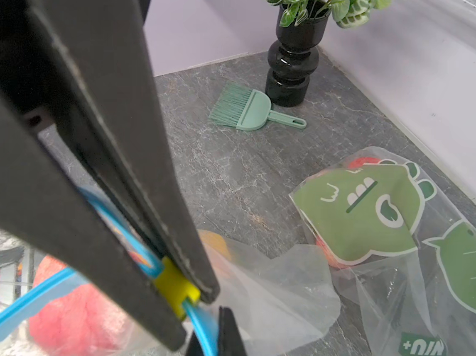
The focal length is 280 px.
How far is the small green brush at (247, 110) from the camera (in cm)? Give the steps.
Real span ≈ 18.6 cm
Opposite edges: (217, 101), (302, 128)
Apparent span = √((302 - 217)² + (128 - 101)²) = 89 px
Depth = focal length · real span / apparent span = 280 · 18.6 / 89 = 58.5 cm
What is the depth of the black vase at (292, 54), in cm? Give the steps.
Real span ≈ 10.0 cm
Opposite edges: (268, 49), (318, 60)
Apparent span = √((318 - 268)² + (60 - 49)²) = 51 px
Depth = focal length · real span / apparent span = 280 · 10.0 / 51 = 54.9 cm
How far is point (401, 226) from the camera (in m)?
0.359
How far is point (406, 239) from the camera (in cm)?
35.4
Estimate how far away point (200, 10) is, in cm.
64.2
